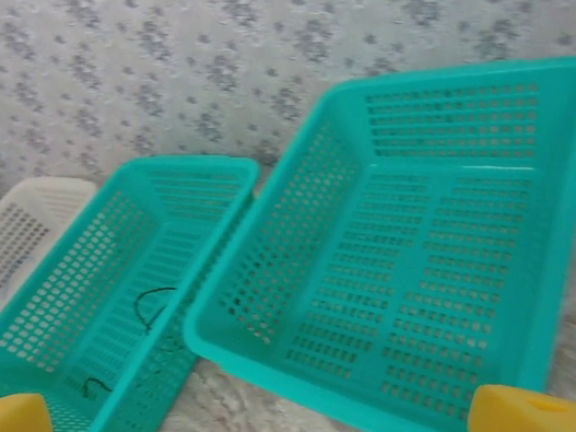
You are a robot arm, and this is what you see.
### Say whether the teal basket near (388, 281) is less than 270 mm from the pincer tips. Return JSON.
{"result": false}

